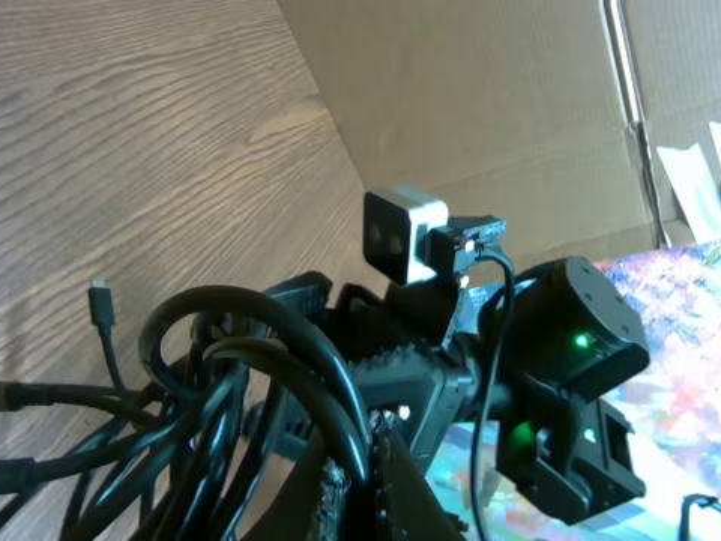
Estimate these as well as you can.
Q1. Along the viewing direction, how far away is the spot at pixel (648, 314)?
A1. It's about 86.7 cm away.

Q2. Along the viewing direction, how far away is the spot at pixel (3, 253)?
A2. It's about 33.0 cm away.

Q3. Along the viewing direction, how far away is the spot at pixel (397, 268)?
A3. It's about 24.2 cm away.

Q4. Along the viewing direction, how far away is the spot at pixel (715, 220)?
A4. It's about 74.1 cm away.

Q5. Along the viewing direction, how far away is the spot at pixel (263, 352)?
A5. It's about 8.6 cm away.

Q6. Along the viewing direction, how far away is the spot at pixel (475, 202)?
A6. It's about 84.9 cm away.

